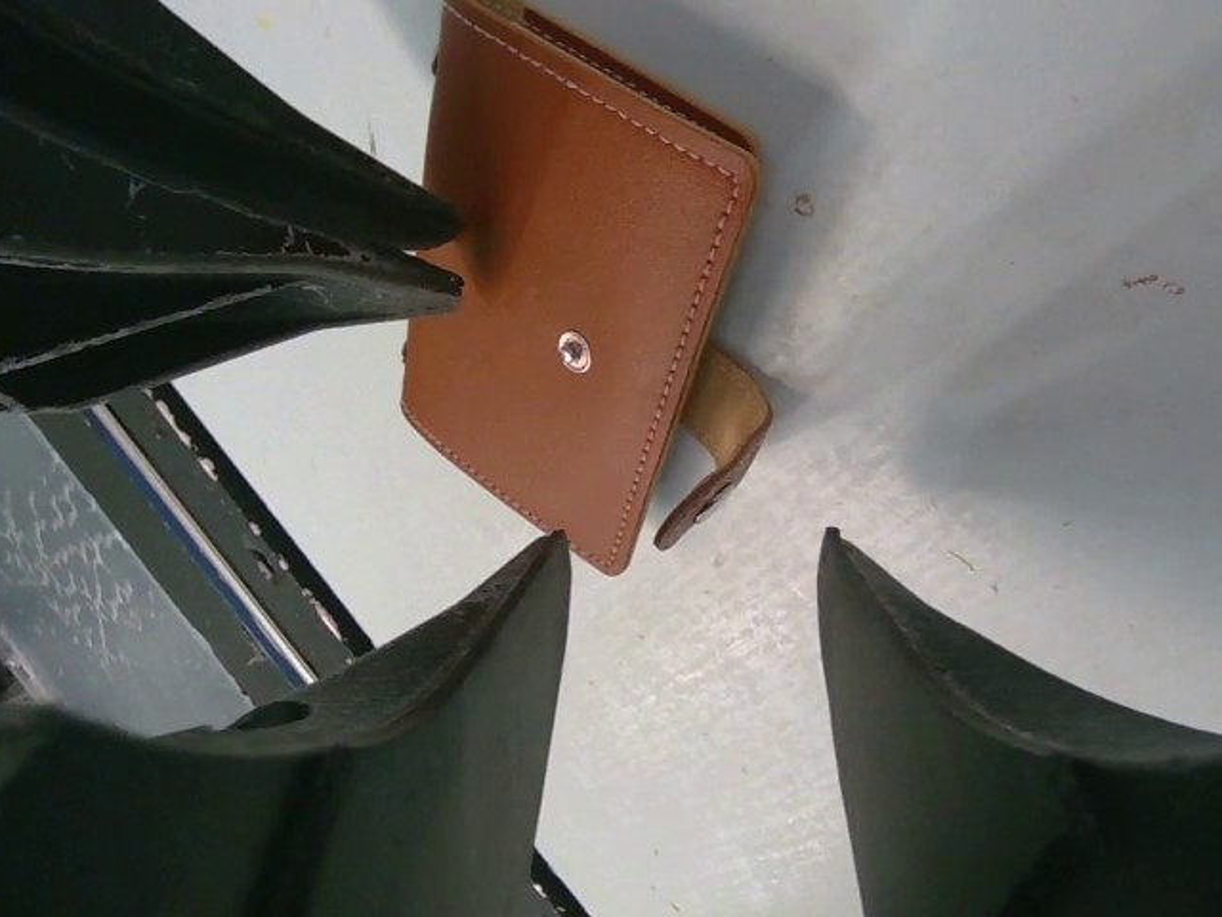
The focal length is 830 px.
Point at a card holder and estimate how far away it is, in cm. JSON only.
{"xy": [594, 172], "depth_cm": 14.8}
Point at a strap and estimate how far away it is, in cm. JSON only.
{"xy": [724, 411], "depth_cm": 17.0}
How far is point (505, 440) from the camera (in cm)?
19.4
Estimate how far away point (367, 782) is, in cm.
5.6
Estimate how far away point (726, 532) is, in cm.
19.2
